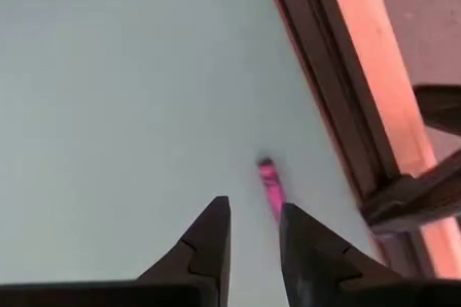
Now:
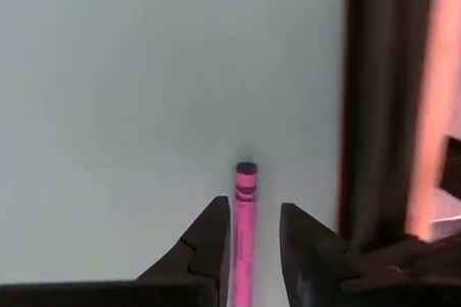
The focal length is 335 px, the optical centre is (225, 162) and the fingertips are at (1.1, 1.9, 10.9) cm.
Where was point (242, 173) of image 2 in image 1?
[263, 166]
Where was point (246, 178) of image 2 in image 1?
[267, 170]
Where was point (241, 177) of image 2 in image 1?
[262, 169]
